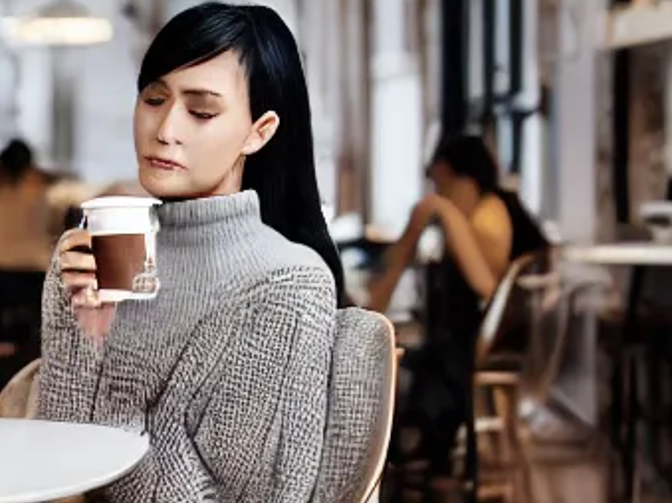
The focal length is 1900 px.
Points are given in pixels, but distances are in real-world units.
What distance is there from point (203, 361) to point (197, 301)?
9 centimetres

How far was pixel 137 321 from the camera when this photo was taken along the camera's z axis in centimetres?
232

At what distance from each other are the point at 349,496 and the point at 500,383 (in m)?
2.40

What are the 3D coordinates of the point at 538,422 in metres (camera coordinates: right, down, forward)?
(0.49, 0.42, 4.70)

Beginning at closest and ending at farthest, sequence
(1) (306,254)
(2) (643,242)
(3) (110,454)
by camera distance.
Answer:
(3) (110,454) < (1) (306,254) < (2) (643,242)

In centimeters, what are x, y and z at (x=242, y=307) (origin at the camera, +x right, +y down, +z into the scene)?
(-11, 7, 226)

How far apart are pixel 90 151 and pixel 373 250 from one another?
2.56ft

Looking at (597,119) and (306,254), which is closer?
(306,254)

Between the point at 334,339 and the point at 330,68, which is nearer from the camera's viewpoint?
the point at 334,339

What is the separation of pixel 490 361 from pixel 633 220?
1.61ft

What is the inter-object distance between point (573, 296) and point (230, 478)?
2.58 m

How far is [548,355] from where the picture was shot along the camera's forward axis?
183 inches

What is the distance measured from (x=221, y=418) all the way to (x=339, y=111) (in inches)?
105

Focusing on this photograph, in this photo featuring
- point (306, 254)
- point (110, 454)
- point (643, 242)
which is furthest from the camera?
point (643, 242)

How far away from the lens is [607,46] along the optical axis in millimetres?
4710

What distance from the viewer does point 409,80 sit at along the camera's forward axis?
487 cm

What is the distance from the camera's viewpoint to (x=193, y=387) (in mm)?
2252

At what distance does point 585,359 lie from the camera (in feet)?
15.3

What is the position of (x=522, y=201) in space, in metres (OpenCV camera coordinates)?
(0.46, -0.13, 4.76)

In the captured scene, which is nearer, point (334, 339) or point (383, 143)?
point (334, 339)

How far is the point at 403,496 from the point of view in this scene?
15.3 feet

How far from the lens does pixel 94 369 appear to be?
7.60 ft

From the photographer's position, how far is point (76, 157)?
4892 mm
